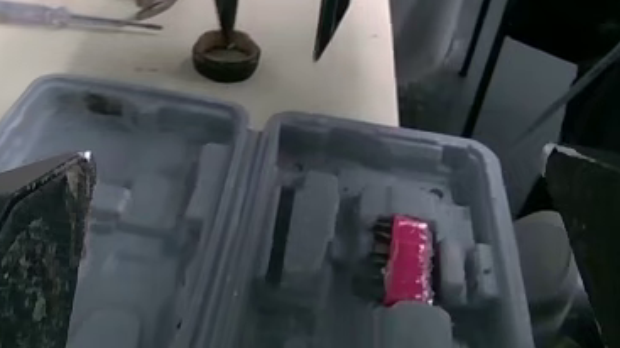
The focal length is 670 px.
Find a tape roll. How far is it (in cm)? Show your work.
Location: (223, 56)
Edge pixels: (191, 55), (261, 55)
Apparent size = 261 - 191 = 70 px
Real size ~ 4.1 cm
Depth = focal length * real size / apparent size = 670 * 4.1 / 70 = 39.2 cm
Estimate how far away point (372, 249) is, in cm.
28.4
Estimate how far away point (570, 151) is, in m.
0.099
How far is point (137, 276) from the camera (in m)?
0.262
